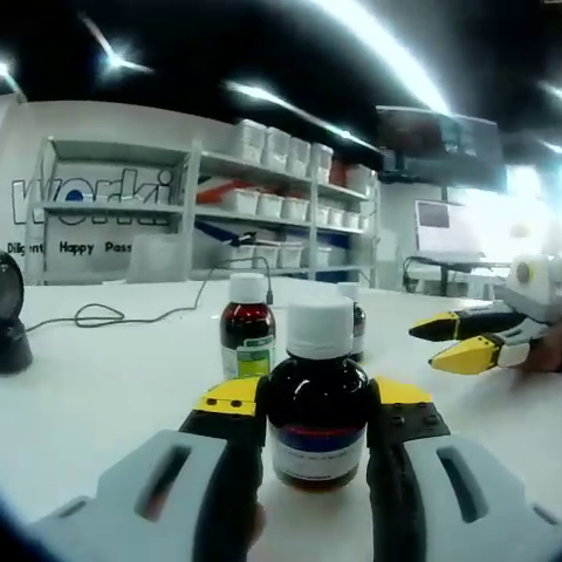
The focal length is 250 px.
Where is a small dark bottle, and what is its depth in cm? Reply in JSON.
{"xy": [247, 321], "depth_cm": 18.6}
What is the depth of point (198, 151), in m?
1.759
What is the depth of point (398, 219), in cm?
405.9
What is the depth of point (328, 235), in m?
3.558
